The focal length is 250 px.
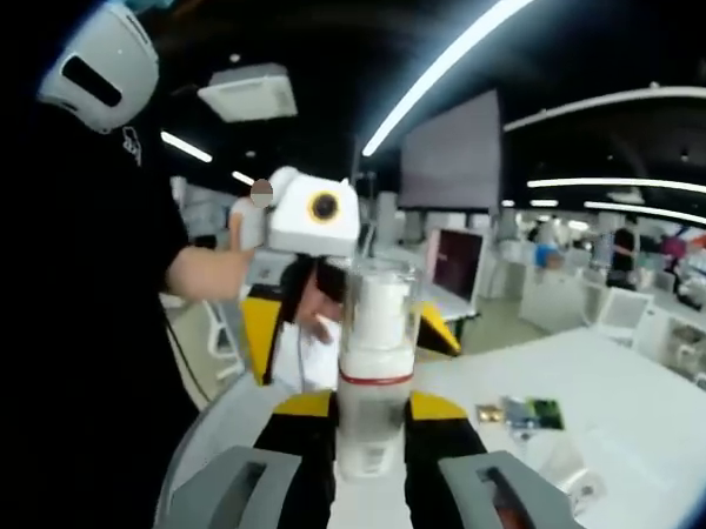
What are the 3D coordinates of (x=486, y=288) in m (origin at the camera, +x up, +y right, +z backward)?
(-0.360, 2.068, -3.476)

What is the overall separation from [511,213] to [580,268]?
2766mm

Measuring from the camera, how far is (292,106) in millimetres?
2331

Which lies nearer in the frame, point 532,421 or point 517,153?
point 532,421

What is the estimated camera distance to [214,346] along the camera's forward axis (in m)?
1.35

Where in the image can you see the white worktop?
(640, 395)

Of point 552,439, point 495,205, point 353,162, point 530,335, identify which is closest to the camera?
point 552,439

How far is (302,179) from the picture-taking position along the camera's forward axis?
0.19m

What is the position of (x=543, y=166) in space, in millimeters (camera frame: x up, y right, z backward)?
(1970, 3577, -3492)

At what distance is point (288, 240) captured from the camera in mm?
196

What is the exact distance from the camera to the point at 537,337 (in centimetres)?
211.2

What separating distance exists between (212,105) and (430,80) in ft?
7.36

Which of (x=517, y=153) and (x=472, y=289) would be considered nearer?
(x=472, y=289)

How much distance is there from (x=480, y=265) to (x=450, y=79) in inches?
107.47

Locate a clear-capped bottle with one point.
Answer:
(372, 372)

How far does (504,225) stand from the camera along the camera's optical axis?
4.45 m

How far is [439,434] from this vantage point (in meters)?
0.07

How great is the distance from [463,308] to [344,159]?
4.16 metres

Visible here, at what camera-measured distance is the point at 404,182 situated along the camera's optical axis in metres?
1.00
